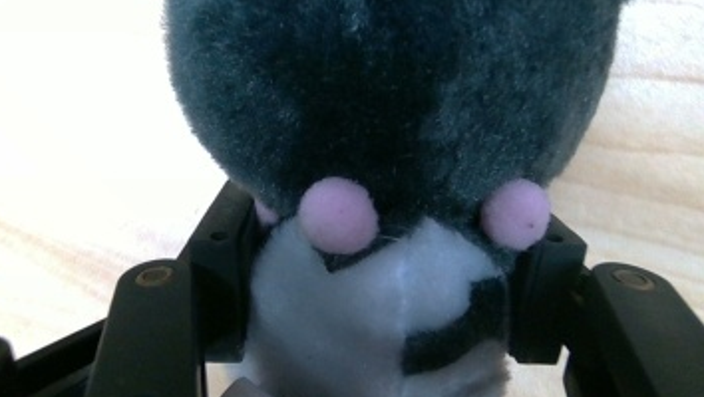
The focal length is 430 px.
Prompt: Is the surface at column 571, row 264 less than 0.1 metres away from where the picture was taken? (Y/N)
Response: Y

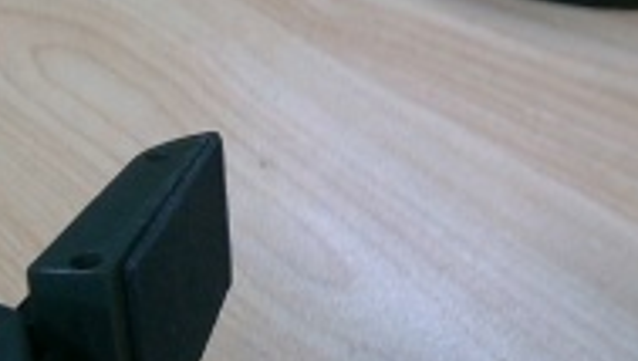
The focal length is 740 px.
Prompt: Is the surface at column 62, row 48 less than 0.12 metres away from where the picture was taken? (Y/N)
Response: N

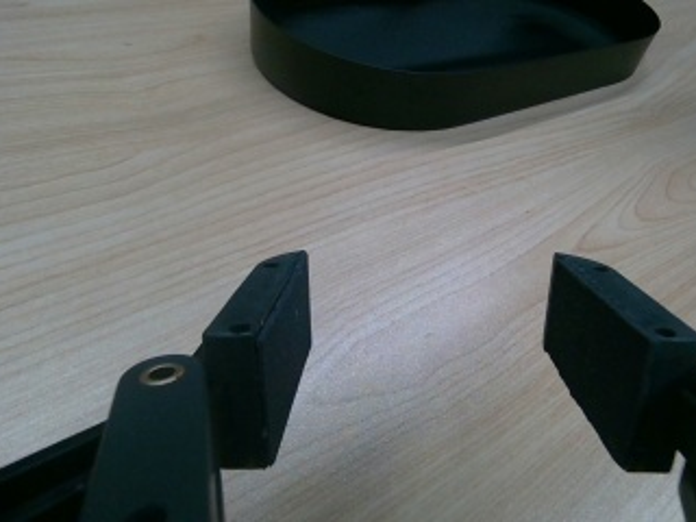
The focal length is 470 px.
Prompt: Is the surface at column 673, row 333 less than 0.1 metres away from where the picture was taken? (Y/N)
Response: Y

